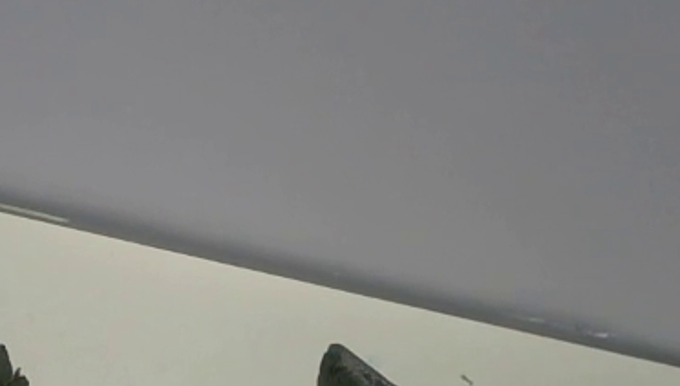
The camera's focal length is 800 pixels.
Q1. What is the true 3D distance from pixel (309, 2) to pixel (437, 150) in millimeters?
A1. 160 mm.

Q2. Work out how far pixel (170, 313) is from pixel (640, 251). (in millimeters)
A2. 396 mm.

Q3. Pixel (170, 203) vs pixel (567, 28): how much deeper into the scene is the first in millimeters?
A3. 102 mm.

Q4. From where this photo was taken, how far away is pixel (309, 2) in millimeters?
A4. 571 mm.

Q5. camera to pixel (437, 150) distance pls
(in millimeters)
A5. 651 mm.

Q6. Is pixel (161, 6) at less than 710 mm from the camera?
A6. Yes.

